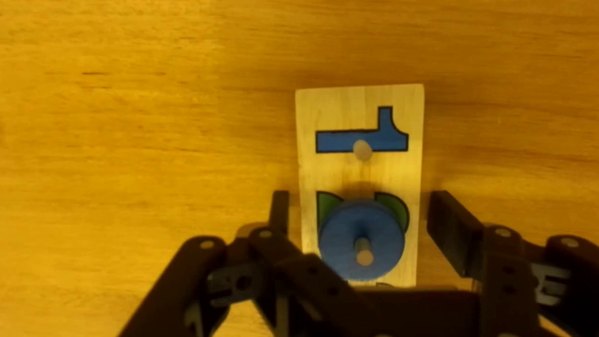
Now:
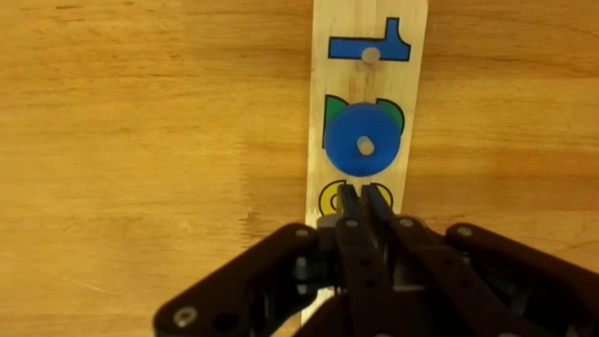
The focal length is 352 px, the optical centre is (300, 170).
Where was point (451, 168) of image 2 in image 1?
hidden
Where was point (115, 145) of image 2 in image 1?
[131, 219]
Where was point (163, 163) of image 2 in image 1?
[181, 241]
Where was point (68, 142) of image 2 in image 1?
[80, 212]
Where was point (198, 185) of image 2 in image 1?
hidden
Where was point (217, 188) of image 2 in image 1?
hidden
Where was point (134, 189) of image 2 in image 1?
[147, 266]
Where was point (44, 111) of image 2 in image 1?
[57, 178]
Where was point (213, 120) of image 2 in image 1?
[241, 200]
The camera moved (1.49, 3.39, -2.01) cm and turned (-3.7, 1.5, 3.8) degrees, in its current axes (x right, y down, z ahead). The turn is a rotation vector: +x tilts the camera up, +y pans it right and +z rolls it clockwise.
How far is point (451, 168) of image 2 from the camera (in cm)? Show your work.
In image 1: hidden, so can't triangulate
Depth by eye: about 20.2 cm
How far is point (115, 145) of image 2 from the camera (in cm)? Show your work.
In image 1: (131, 219)
Lens distortion: small
Corrected for the turn = (131, 219) rotated by (3.7, -1.5, -3.8) degrees = (124, 208)
Shift in y = 208 - 145 = 63 px
Pixels from centre = 208 - 170 = 38 px
Depth = (focal length * move down - pixels from centre * move ahead) / shift = (352 * 3.39 - 38 * (-2.01)) / 63 = (1193.28 - (-76.38)) / 63 = 1269.66 / 63 = 20.2 cm
